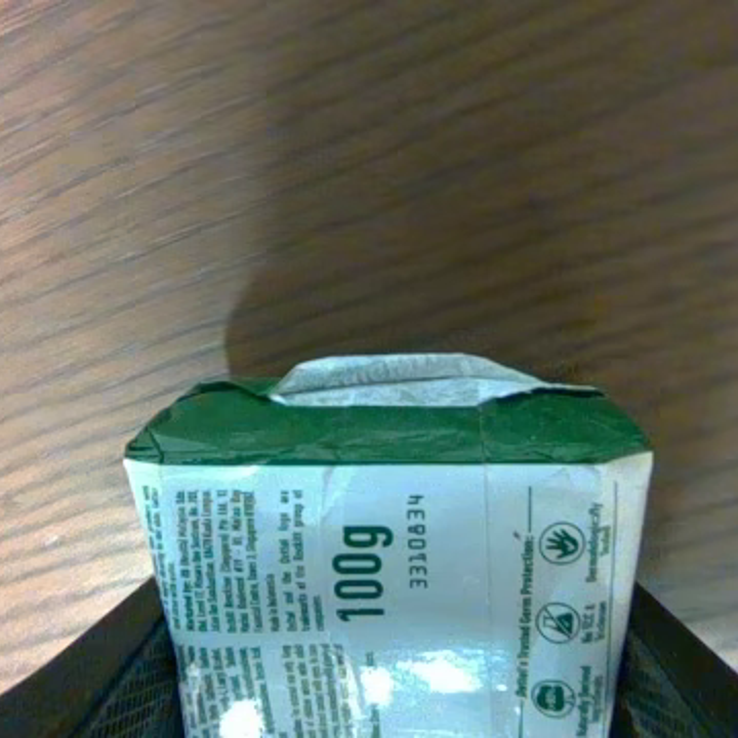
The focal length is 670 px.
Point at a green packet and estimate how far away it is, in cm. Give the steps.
Pixel: (390, 499)
Endpoints: (150, 546), (636, 546)
Size in the image = 636 - 150 = 486 px
Actual size ≈ 4.9 cm
Distance = focal length × actual size / size in the image = 670 × 4.9 / 486 = 6.8 cm
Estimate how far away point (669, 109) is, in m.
0.080
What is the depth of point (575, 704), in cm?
7.0
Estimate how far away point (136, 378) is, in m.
0.100
